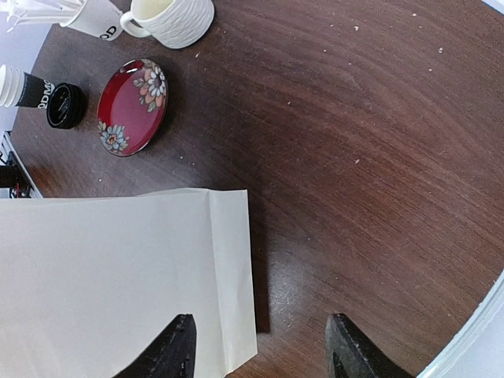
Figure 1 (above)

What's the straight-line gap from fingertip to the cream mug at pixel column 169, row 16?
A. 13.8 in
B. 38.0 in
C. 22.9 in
A. 13.8 in

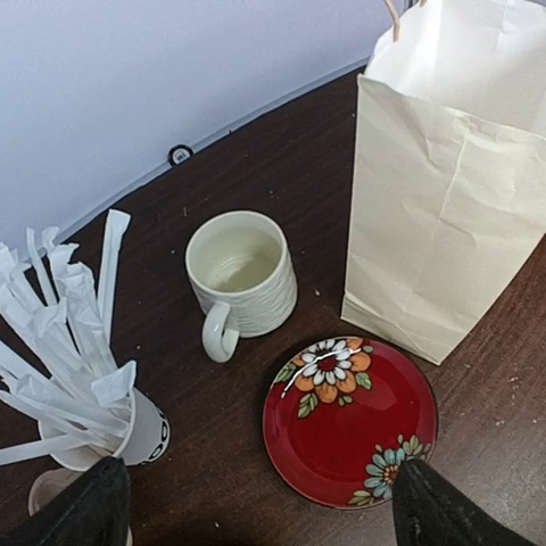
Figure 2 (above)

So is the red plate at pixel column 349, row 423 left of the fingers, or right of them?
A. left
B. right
B. right

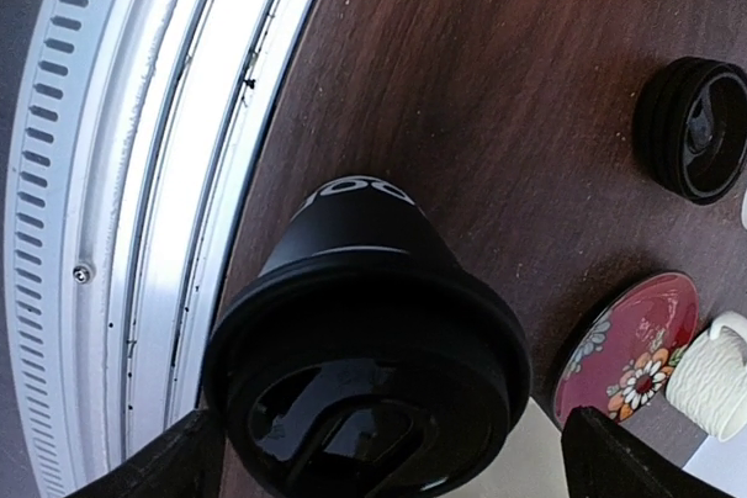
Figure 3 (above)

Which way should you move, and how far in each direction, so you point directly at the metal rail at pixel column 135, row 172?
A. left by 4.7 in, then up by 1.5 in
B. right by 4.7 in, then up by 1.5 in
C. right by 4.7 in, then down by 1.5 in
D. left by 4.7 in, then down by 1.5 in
A. left by 4.7 in, then up by 1.5 in

